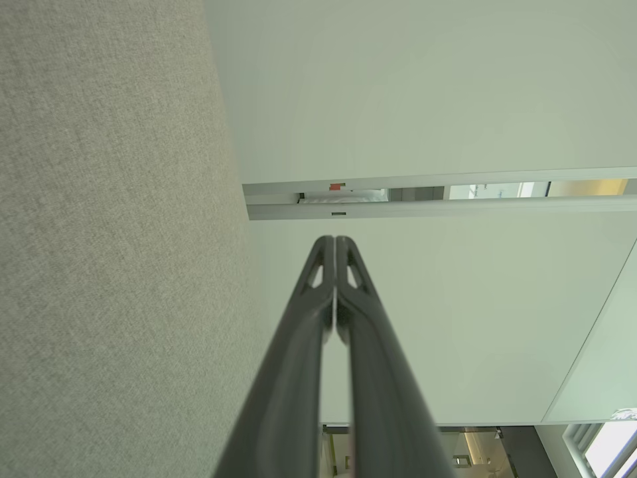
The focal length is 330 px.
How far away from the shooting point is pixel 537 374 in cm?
114.9

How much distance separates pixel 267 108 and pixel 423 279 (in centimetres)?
61.4

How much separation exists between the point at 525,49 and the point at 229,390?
76.3cm

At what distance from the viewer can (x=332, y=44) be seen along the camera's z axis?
59.8cm

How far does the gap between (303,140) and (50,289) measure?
60.5 cm

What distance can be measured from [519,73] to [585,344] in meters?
0.97

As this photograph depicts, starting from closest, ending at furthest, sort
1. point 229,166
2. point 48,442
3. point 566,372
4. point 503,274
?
point 48,442 → point 229,166 → point 503,274 → point 566,372

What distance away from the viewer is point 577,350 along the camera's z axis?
3.529 feet

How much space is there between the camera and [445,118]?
661mm

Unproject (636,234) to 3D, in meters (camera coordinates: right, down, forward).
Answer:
(0.866, -0.012, 0.823)

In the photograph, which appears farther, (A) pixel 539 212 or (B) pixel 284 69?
(A) pixel 539 212

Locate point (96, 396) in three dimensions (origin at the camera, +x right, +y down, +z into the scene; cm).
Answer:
(-12.7, 9.0, 18.4)

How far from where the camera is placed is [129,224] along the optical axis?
0.21 m

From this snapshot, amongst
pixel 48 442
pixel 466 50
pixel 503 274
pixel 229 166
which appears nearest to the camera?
pixel 48 442

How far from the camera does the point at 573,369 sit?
1125 millimetres

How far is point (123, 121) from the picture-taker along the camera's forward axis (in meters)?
0.20

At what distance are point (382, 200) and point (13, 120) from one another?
28.18 inches

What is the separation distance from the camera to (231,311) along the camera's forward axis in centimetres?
37.3

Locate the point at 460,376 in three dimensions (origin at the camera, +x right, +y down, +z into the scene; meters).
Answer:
(0.517, 0.498, 1.158)

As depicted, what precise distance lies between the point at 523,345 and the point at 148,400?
46.98 inches

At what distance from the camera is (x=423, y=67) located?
611 mm

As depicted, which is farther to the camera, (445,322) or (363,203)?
(445,322)

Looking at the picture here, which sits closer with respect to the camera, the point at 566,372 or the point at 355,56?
the point at 355,56
